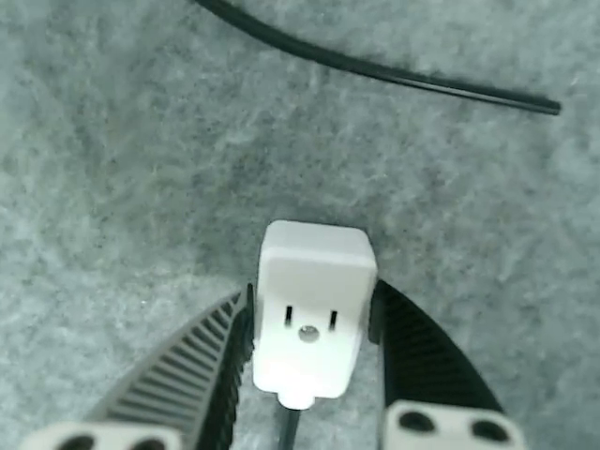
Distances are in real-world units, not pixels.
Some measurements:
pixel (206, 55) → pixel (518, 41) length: 80 millimeters.
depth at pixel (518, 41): 108 millimeters.
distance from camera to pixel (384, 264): 130 millimeters.
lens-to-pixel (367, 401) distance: 147 millimeters.
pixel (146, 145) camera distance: 120 millimeters.
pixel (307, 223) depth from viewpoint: 126 millimeters.
